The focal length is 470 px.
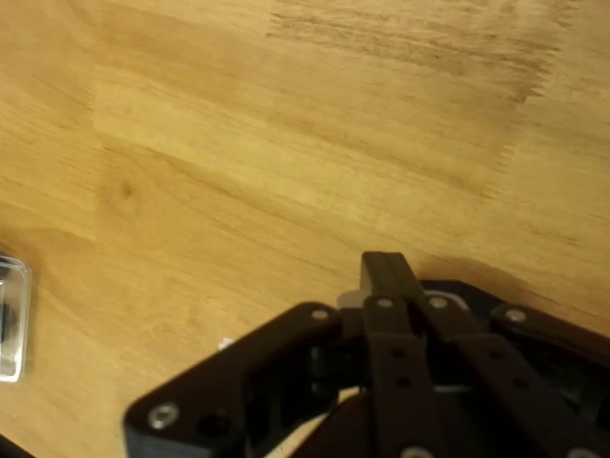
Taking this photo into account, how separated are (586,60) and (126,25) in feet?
0.798

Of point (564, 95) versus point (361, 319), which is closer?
point (361, 319)

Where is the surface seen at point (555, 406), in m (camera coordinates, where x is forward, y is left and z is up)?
(0.081, -0.043, -0.031)

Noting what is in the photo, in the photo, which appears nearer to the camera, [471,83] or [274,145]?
[471,83]

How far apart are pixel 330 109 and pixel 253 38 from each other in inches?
2.26

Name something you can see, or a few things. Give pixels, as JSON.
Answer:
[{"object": "mouse", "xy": [469, 293]}]

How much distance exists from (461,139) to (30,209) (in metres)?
0.302

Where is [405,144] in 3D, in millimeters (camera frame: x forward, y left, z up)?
(232, -50, 42)

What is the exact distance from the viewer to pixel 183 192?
0.287 metres

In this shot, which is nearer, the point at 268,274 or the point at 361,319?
the point at 361,319

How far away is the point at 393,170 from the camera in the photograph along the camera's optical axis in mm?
237

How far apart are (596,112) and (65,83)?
30.2 centimetres

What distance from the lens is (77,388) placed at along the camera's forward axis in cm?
36.4

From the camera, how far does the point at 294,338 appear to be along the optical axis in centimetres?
10.9

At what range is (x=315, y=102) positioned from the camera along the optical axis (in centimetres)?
24.5

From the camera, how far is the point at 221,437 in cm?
8.7

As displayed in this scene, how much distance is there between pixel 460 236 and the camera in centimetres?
23.2

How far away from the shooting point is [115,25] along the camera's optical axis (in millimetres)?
279
